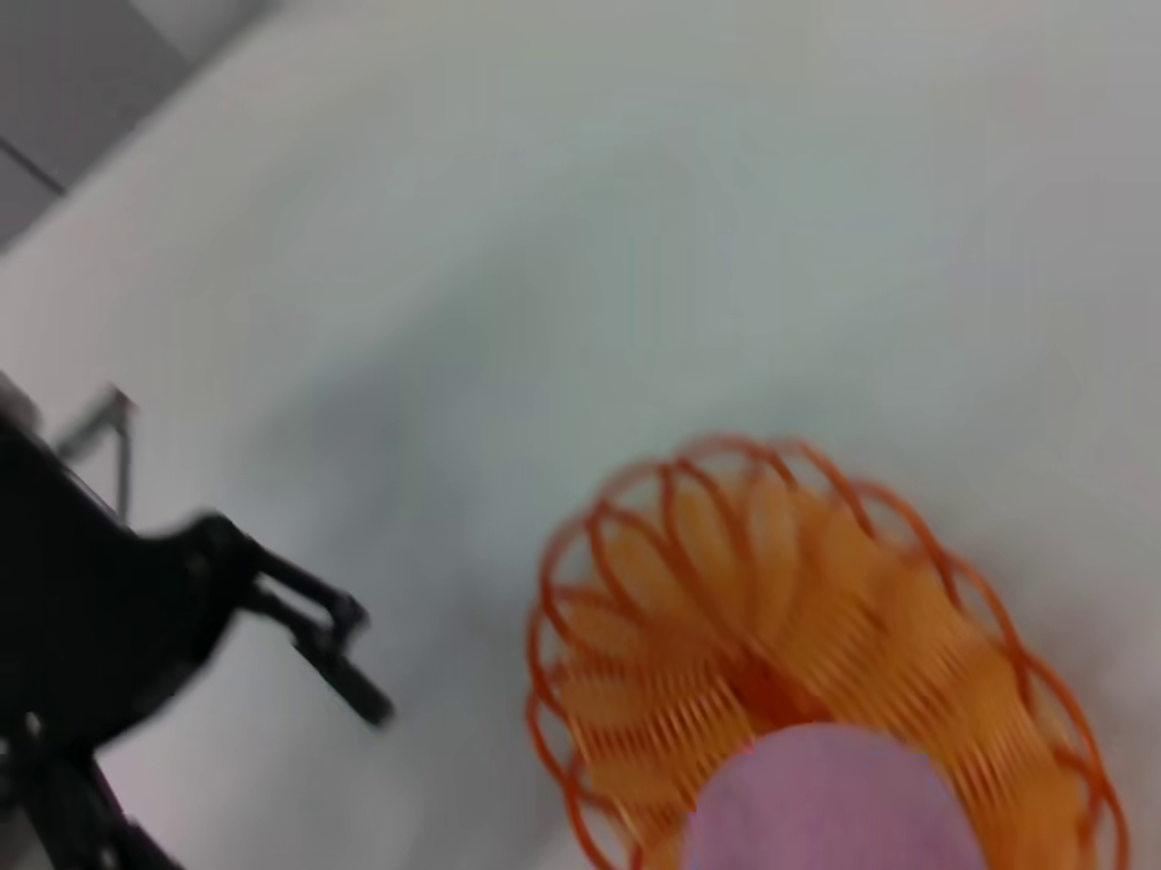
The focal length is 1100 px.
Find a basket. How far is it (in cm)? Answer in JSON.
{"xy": [817, 655], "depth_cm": 32.4}
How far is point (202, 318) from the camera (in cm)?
55.7
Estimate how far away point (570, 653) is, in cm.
33.5
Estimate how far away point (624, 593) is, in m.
0.347
